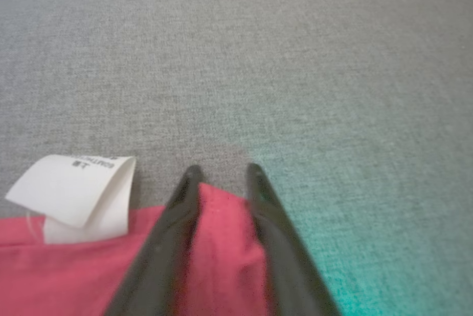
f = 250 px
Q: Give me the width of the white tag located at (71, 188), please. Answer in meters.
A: ~0.040 m
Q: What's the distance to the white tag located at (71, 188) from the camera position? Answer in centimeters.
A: ~8.1 cm
